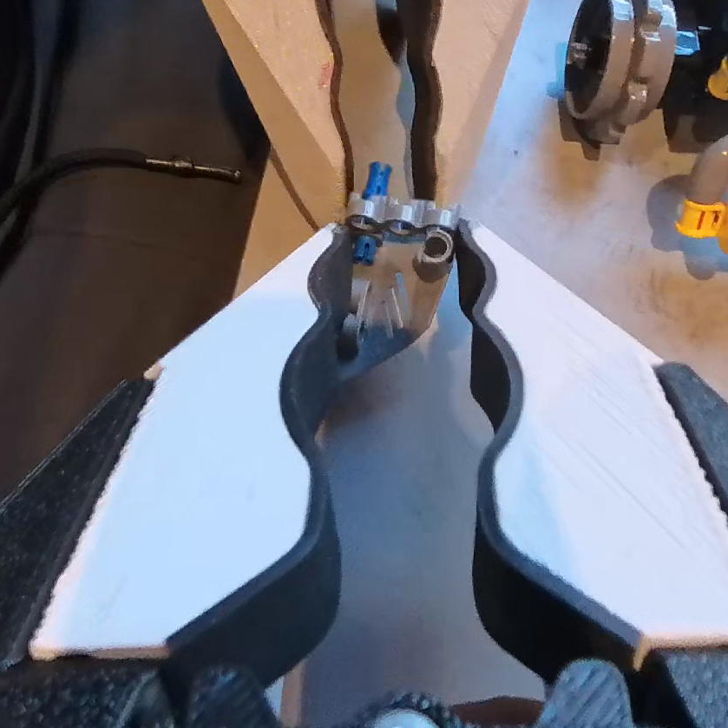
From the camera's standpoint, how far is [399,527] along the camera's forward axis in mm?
153

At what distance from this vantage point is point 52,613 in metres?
0.07

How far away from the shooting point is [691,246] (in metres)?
0.17

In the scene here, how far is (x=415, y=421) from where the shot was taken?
15.8cm

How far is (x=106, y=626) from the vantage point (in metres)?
0.07

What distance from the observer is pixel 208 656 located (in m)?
0.07

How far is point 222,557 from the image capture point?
0.241 feet

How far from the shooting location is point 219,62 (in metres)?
0.28

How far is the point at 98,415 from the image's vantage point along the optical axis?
9.1cm
